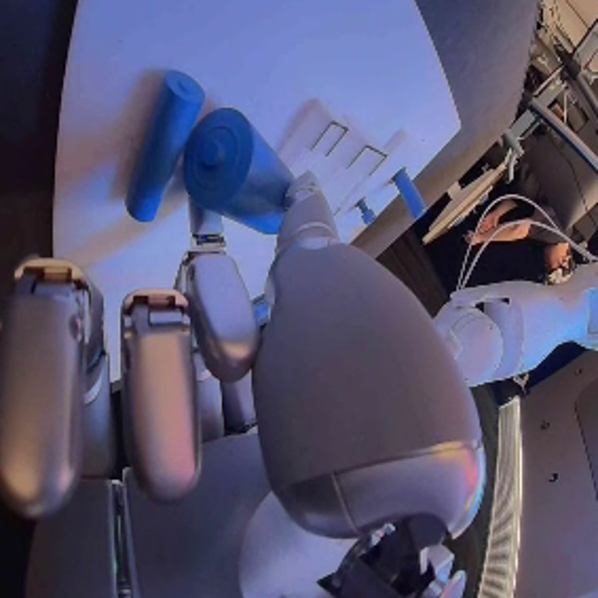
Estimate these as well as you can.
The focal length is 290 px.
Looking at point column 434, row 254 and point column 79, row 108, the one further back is point column 434, row 254.
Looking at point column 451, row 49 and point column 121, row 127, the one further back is point column 451, row 49.
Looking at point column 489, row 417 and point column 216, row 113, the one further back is point column 489, row 417.
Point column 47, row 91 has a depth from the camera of 56 mm.
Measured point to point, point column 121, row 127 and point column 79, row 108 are 18 mm apart.
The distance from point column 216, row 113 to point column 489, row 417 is 3233 mm.
